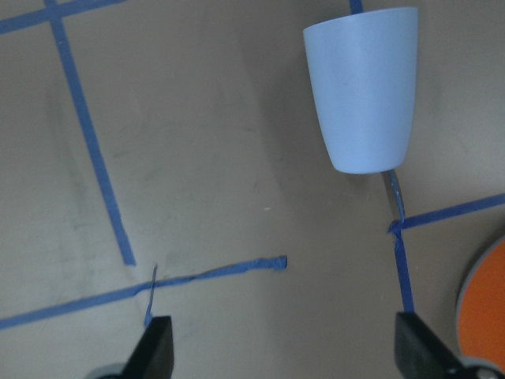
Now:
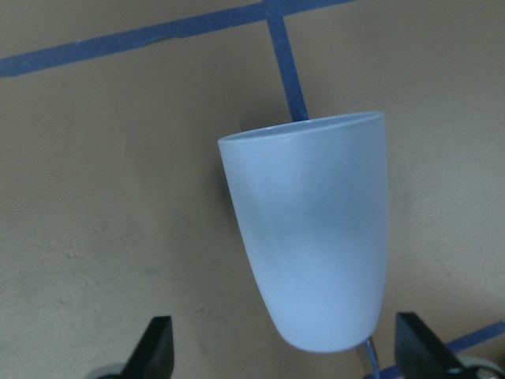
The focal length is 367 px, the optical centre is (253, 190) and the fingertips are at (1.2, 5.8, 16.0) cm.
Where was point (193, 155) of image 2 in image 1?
[283, 48]
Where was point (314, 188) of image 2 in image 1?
[364, 53]
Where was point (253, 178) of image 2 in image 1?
[324, 49]
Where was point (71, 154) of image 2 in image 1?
[203, 45]
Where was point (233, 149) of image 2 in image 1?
[313, 33]
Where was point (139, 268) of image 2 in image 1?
[241, 126]
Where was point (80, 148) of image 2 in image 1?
[209, 41]
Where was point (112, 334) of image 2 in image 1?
[222, 168]
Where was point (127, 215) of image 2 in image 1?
[236, 89]
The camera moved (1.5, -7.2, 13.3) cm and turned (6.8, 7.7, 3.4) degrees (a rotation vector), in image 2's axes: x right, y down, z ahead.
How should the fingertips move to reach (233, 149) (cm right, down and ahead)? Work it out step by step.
Match in image 1: (313, 33)
Lens distortion: small
Without the rotation = (313, 33) rotated by (-6.8, -7.7, -3.4) degrees = (254, 82)
Parallax in y = 82 - 149 = -67 px
Pixels from centre = 82 - 190 = -108 px
Depth = (focal length * move down - pixels from centre * move ahead) / parallax = (367 * (-7.2) - (-108) * 13.3) / (-67) = (-2642.4 - (-1436.4)) / (-67) = -1206 / (-67) = 18.0 cm
Right of the camera = (x - centre x) * depth / focal length = (233 - 253) * 18.0 / 367 = -1.0 cm
Down from the camera = (y - centre y) * depth / focal length = (149 - 190) * 18.0 / 367 = -2.0 cm
From the fingertips = (right, down, depth) - fingertips = (-1.0, -2.0, 18.0) - (1.2, 5.8, 16.0) = (-2.2, -7.8, 2.0) cm
Between the fingers? no
